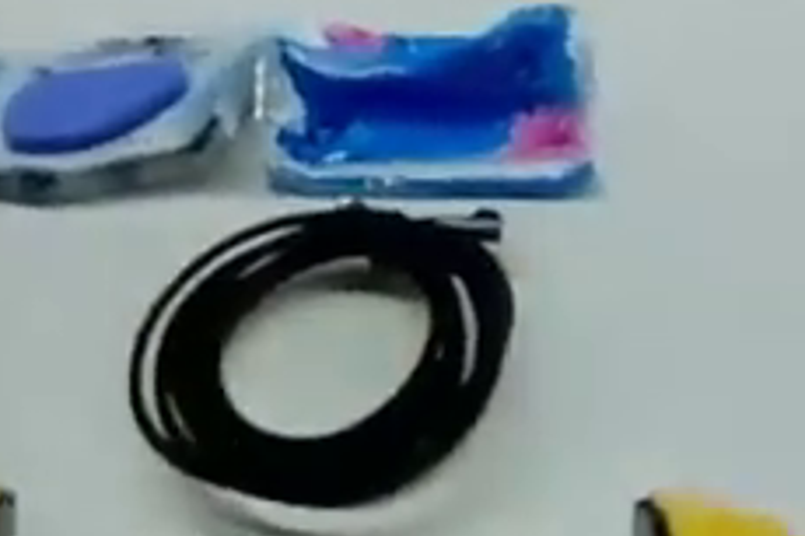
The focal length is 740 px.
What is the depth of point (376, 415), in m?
0.202
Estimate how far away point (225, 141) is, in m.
0.333
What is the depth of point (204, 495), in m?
0.198
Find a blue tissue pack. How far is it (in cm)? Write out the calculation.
Pixel: (397, 117)
Edge pixels: (267, 113), (589, 100)
Size in pixels = sqrt((589 - 267)^2 + (113 - 100)^2) = 322 px
Physical size ≈ 13.4 cm
Distance = focal length * physical size / size in pixels = 740 * 13.4 / 322 = 30.8 cm
